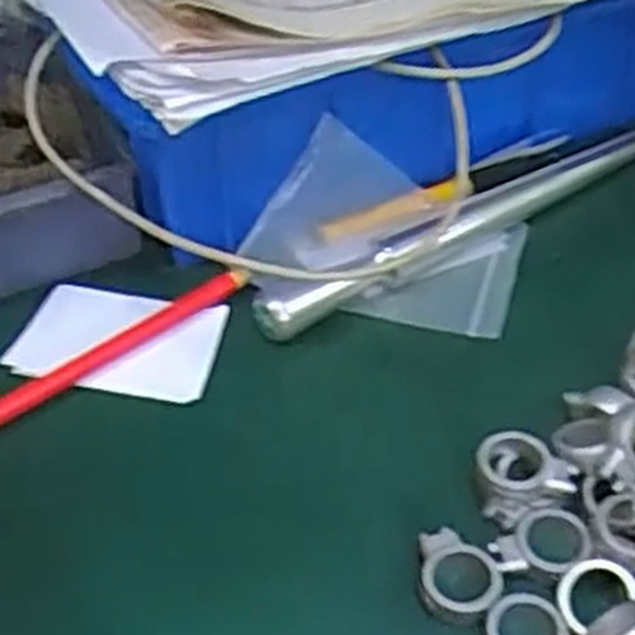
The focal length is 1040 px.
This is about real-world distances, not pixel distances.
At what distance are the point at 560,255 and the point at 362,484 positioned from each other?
0.481 ft

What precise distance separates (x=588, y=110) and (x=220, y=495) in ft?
0.855

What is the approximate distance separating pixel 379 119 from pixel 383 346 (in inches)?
3.96

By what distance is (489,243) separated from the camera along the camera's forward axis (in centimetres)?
47.1

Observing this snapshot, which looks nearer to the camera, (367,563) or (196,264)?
(367,563)

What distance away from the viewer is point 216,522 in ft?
1.281

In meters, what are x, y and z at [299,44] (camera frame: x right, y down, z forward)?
(-0.007, -0.107, 0.406)

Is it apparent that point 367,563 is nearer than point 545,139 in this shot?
Yes

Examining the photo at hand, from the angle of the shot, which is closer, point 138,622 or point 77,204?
point 138,622

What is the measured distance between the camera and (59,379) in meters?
0.419

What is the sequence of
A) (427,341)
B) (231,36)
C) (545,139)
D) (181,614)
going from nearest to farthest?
(181,614), (231,36), (427,341), (545,139)

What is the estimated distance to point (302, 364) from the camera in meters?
0.436

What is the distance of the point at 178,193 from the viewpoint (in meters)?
0.497

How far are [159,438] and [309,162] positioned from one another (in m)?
0.136

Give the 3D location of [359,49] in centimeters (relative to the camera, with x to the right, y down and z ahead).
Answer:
(1.7, -10.8, 41.7)

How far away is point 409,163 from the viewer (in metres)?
0.489

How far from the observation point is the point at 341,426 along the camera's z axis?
0.415 metres

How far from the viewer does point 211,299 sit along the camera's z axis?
17.80 inches

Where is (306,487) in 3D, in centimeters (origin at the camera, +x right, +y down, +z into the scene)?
(-0.4, 6.4, 39.6)

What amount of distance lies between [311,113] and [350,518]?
0.172 m

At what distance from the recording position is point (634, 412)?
1.189 feet

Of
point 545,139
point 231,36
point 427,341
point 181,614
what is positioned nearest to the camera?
point 181,614

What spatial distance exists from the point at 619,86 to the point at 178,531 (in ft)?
0.981
